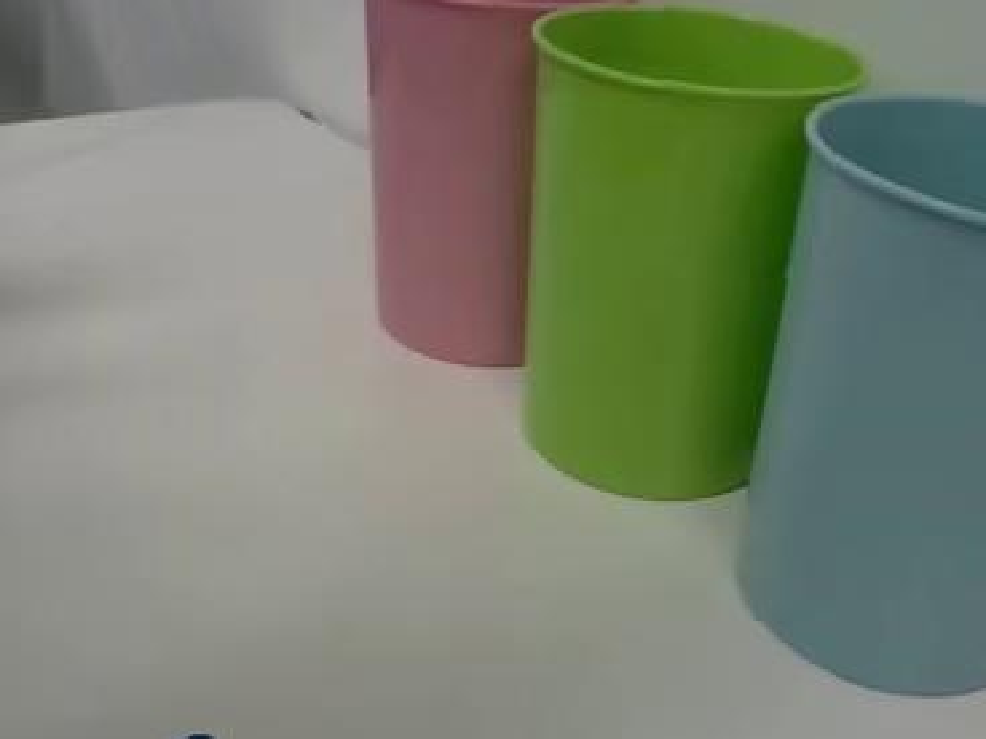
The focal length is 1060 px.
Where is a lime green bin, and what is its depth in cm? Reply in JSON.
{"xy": [668, 186], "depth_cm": 47.5}
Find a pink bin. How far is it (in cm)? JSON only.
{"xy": [448, 60], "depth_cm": 56.6}
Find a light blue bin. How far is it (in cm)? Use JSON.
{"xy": [957, 346], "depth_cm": 37.6}
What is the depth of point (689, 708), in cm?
45.2
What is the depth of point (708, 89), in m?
0.443
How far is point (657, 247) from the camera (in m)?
0.494
